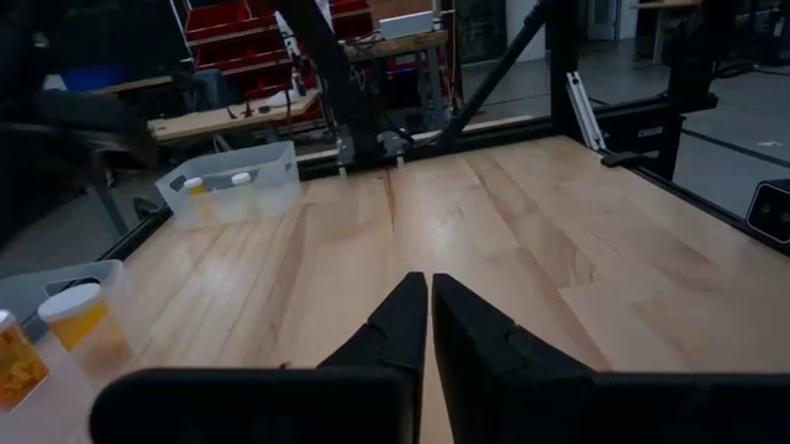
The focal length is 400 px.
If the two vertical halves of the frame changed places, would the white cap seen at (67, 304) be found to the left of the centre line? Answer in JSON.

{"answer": "no"}

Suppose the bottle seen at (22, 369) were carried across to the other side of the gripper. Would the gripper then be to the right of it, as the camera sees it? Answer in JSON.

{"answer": "no"}

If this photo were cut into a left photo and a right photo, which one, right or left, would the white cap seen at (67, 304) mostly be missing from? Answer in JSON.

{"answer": "right"}

